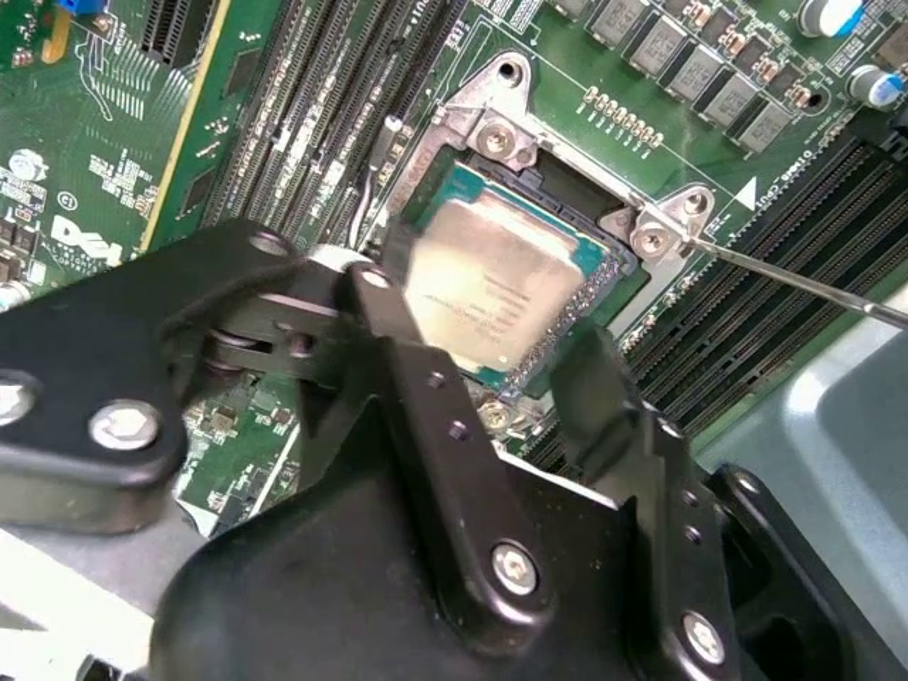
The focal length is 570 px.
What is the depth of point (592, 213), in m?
0.142
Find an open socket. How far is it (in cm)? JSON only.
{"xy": [490, 135], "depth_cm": 12.7}
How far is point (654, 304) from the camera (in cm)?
15.6
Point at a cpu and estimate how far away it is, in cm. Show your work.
Pixel: (504, 291)
Edges: (417, 236), (568, 327)
Span in pixels = √((568 − 417)² + (327 − 236)²) = 176 px
Real span ≈ 4.8 cm
Distance = focal length × real span ÷ span in pixels = 570 × 4.8 ÷ 176 = 15.5 cm
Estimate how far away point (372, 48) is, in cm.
12.3
